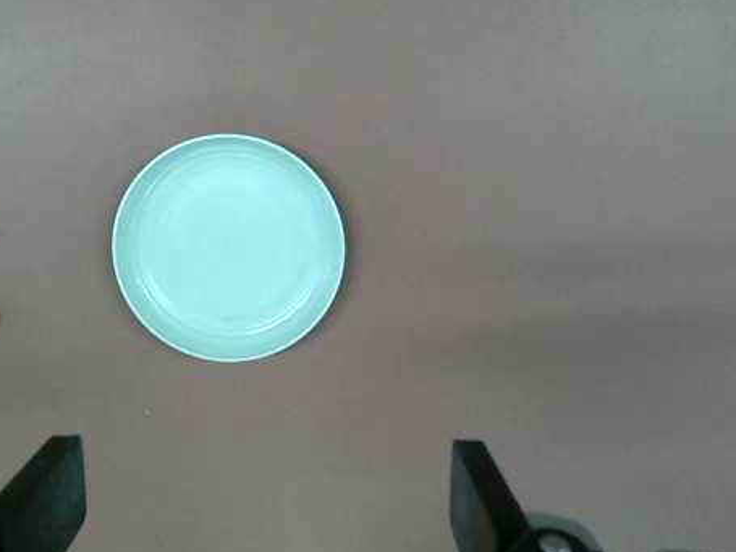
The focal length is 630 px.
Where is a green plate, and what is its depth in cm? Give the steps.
Location: (230, 248)
Opposite edges: (112, 248), (343, 248)
Apparent span = 343 − 112 = 231 px
Real span ≈ 19.8 cm
Distance from the camera = focal length × real span / apparent span = 630 × 19.8 / 231 = 54.0 cm
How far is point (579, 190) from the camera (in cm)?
55.5
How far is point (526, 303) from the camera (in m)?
0.570
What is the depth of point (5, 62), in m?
0.537
